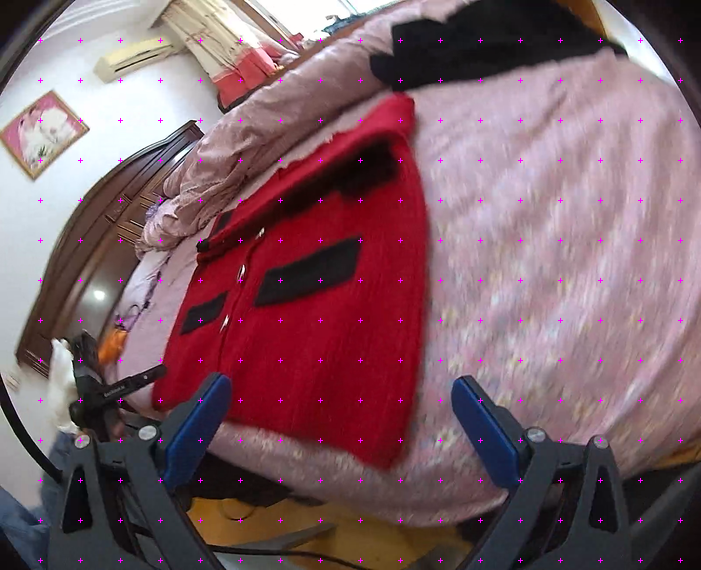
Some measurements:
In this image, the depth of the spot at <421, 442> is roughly 11.4 centimeters.
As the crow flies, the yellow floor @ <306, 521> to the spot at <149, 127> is 246.8 centimeters.
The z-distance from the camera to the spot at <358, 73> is 42.6 centimeters.
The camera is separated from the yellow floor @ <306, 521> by 55.0 centimeters.
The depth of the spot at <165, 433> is 6.5 centimeters.
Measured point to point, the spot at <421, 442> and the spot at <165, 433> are 11.1 centimeters apart.
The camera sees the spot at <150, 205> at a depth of 126.6 centimeters.
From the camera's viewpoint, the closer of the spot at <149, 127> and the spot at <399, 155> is the spot at <399, 155>.
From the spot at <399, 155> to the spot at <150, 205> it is 164.9 centimeters.
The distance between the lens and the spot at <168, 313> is 50.4 centimeters.
